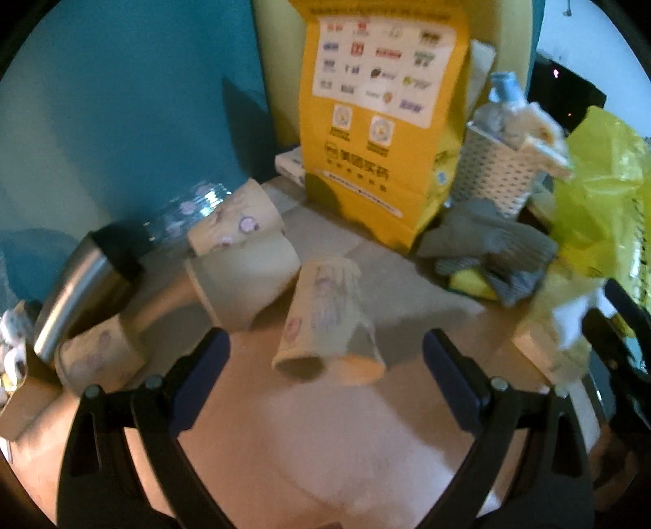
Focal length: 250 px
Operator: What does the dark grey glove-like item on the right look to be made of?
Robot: It looks to be made of knitted or woven fabric.
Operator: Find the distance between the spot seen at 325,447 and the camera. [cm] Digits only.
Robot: 15.2
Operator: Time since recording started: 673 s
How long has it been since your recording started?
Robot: It has been 673 seconds since the recording started.
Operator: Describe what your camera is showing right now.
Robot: Black gripper fingers reach over a light surface where pale patterned cups lie and stand near a metal cup, with a bright printed bag, a white basket and other clutter behind them.
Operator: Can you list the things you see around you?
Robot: I see several pale cups, a shiny metal cup, a clear plastic item, an orange-yellow printed bag, a white woven basket, a grey glove-like item, a yellow-green plastic bag and black gripper fingers.
